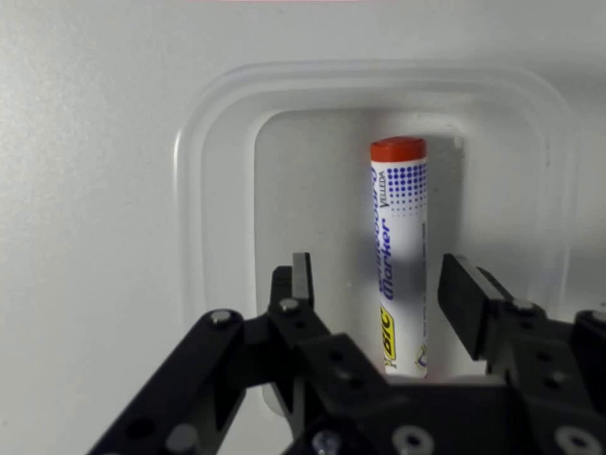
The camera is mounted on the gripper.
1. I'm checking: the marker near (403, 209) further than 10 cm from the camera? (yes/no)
Yes.
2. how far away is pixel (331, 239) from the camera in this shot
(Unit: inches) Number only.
7.6
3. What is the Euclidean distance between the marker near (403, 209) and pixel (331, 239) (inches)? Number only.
1.5
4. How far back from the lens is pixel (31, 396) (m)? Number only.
0.223
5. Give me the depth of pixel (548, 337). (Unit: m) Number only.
0.109
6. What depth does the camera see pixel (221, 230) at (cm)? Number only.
19.4
